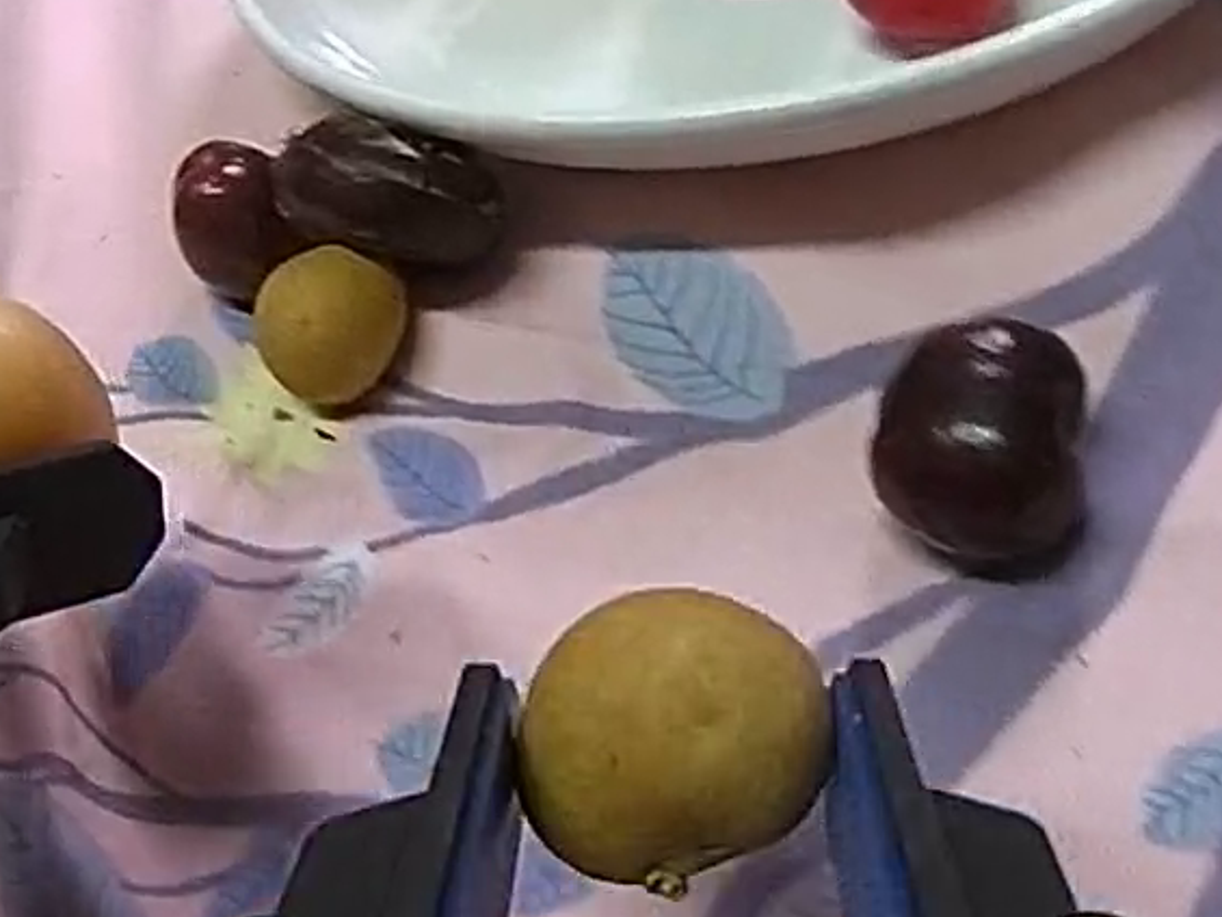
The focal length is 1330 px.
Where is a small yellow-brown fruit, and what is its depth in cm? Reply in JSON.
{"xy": [673, 732], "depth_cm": 11.1}
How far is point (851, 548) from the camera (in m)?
0.19
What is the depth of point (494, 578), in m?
0.20
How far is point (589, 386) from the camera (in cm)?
22.1
